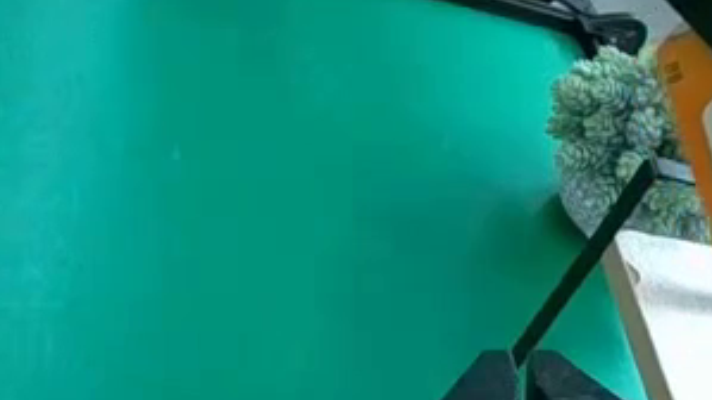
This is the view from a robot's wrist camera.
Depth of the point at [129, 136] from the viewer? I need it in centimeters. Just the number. 47.1
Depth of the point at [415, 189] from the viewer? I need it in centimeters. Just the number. 51.3
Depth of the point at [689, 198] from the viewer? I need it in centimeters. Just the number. 43.7
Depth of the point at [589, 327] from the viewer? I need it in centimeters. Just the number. 46.5
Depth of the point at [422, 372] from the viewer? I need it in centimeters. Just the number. 40.3
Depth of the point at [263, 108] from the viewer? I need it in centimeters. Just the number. 52.8
